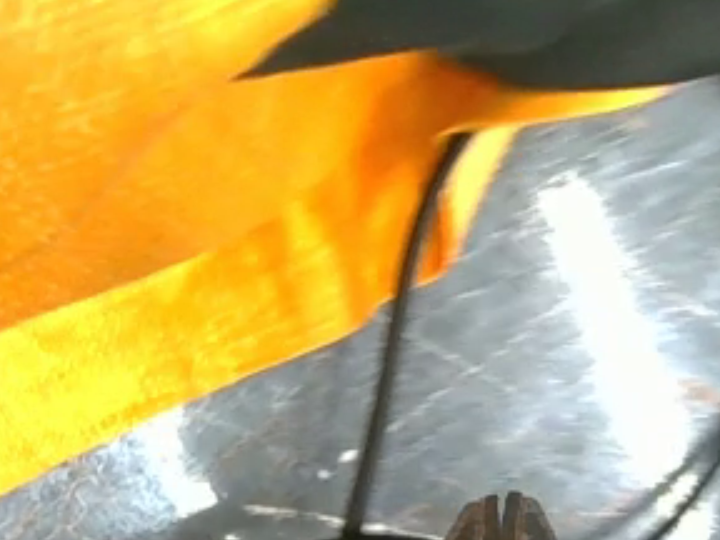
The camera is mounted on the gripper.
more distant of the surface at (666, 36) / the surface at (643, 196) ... the surface at (643, 196)
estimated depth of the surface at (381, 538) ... 0.218 meters
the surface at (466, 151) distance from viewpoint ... 0.207 meters
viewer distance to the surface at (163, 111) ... 0.112 meters
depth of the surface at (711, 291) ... 0.239 meters
